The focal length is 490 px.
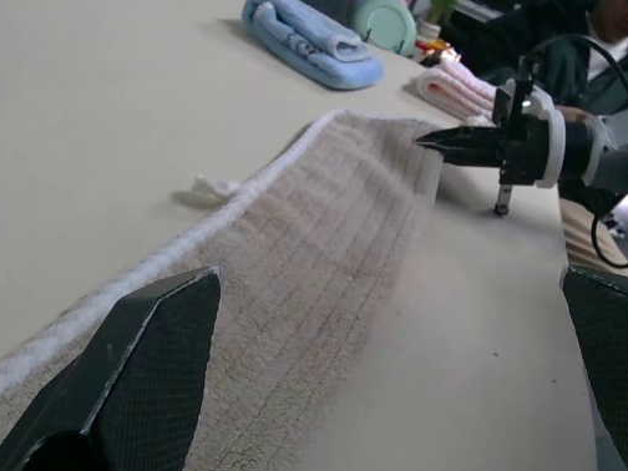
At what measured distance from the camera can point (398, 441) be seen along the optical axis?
0.659 ft

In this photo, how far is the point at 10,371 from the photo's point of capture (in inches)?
6.74

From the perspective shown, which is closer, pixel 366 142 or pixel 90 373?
pixel 90 373

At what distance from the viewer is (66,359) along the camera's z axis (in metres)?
0.181

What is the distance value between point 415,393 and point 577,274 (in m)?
0.149

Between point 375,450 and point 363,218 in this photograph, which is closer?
point 375,450

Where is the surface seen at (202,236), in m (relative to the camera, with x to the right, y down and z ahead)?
(-0.056, 0.000, 0.253)

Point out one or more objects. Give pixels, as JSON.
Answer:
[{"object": "person", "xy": [596, 34]}]

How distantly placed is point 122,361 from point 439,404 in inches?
7.54

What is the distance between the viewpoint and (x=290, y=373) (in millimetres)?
210

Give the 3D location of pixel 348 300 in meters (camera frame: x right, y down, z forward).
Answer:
(0.019, 0.035, 0.262)

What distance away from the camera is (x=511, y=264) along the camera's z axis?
0.361 m

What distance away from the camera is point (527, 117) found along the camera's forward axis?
38.0cm

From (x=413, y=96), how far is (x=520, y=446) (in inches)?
20.58

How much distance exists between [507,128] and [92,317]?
33.1 cm

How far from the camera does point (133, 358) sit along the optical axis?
0.067 m

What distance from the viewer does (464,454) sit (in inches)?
8.15
